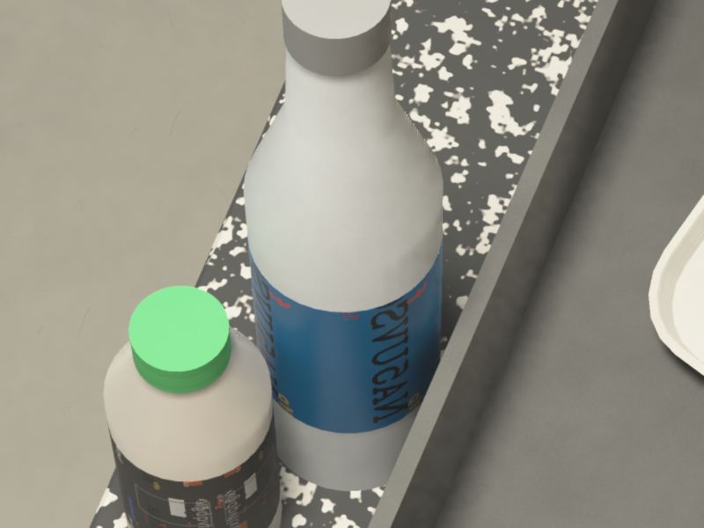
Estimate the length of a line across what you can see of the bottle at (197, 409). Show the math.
Real size: about 5.1 cm
Edge pixels: (107, 417), (272, 403)
Size in the image = sqrt((272 - 107)^2 + (417 - 403)^2) = 166 px
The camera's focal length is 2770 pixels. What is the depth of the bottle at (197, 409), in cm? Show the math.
Depth = focal length * real size / size in the image = 2770 * 5.1 / 166 = 85.1 cm
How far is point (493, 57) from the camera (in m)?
1.03
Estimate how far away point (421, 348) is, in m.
0.88
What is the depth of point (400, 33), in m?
1.04
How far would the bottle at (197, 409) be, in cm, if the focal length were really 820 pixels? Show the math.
Depth = focal length * real size / size in the image = 820 * 5.1 / 166 = 25.2 cm
